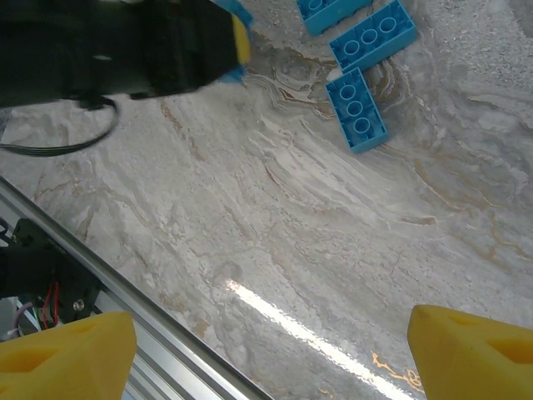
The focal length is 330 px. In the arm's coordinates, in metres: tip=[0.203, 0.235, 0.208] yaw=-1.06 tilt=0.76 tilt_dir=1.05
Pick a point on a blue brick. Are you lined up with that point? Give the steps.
Blue brick: pixel (387, 31)
Going straight down, the gripper lands at: (375, 283)
Error right in the image ≈ 0.031 m
Error up in the image ≈ 0.201 m
Image right, in the arm's axes = (cos(yaw), sin(yaw)) = (cos(-1.06), sin(-1.06)) = (0.489, -0.872)
Image up, in the arm's axes = (-sin(yaw), cos(yaw)) = (0.872, 0.489)
Move = error right × image right + error up × image up = 0.031 × (0.489, -0.872) + 0.201 × (0.872, 0.489) = (0.190, 0.071) m
New position = tip + move = (0.203, 0.235) + (0.190, 0.071) = (0.393, 0.306) m
Length of the move = √(0.190² + 0.071²) = 0.203 m
Lined up (within 0.02 m)? 0.203 ≥ 0.02, so no
